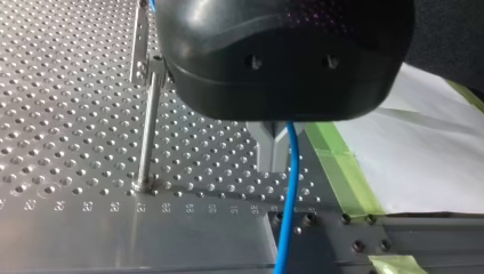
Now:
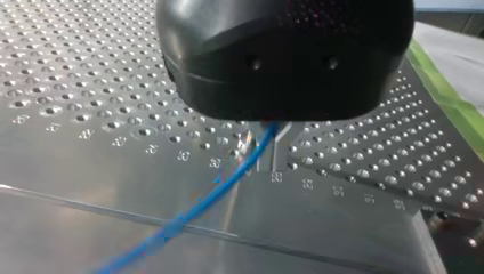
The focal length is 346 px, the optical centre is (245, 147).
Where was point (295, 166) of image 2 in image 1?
[179, 193]
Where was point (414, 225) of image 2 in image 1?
[264, 224]
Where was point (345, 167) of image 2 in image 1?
[217, 185]
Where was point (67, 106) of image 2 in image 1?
out of view
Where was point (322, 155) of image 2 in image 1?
[201, 178]
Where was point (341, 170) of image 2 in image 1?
[215, 189]
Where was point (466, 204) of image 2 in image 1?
[300, 198]
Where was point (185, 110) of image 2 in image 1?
[82, 156]
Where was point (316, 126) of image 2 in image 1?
[196, 149]
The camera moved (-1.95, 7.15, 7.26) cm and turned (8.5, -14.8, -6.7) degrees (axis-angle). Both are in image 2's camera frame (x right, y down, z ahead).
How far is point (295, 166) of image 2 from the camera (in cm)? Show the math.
Same point in image 1: (179, 193)
Lens distortion: small
With the camera's turn undone = (179, 193) rotated by (-8.5, 14.8, 6.7) degrees = (261, 243)
Disparity in y = 243 - 166 = 77 px
Pixels from centre = 243 - 147 = 96 px
Depth = (focal length * move down - pixels from centre * move ahead) / disparity = (346 * 7.15 - 96 * 7.26) / 77 = (2473.9 - 696.96) / 77 = 1776.94 / 77 = 23.1 cm
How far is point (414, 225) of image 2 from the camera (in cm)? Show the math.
Same point in image 1: (264, 224)
Lens distortion: small
With the camera's turn undone = (264, 224) rotated by (-8.5, 14.8, 6.7) degrees = (347, 293)
Disparity in y = 293 - 225 = 68 px
Pixels from centre = 293 - 147 = 146 px
Depth = (focal length * move down - pixels from centre * move ahead) / disparity = (346 * 7.15 - 146 * 7.26) / 68 = (2473.9 - 1059.96) / 68 = 1413.94 / 68 = 20.8 cm
